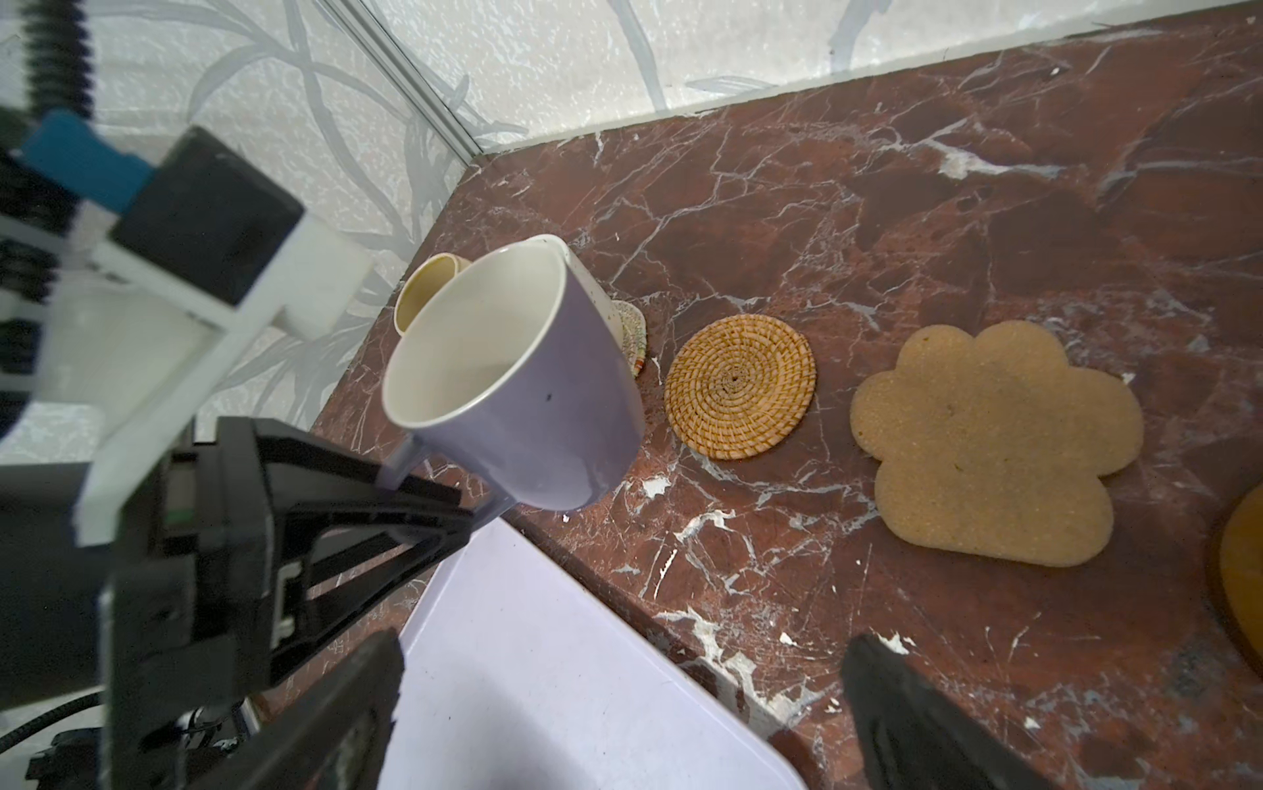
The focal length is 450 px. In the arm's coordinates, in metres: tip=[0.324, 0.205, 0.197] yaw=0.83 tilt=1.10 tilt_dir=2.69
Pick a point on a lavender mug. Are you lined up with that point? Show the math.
Lavender mug: at (533, 397)
Going straight down, the gripper lands at: (790, 674)
Gap right in the picture: about -0.034 m
Gap up in the picture: about 0.074 m
Picture right, in the arm's axes = (cos(yaw), sin(yaw)) = (cos(0.83), sin(0.83)) = (0.675, 0.738)
Picture up, in the arm's axes = (-sin(yaw), cos(yaw)) = (-0.738, 0.675)
Move = gap right * picture right + gap up * picture up = -0.034 * (0.675, 0.738) + 0.074 * (-0.738, 0.675) = (-0.078, 0.025) m
Goal = tip + move = (0.324, 0.205) + (-0.078, 0.025) = (0.246, 0.230) m
Length of the move = sqrt((-0.078)^2 + 0.025^2) = 0.082 m
Lined up (within 0.02 m)? 0.082 >= 0.02, so no
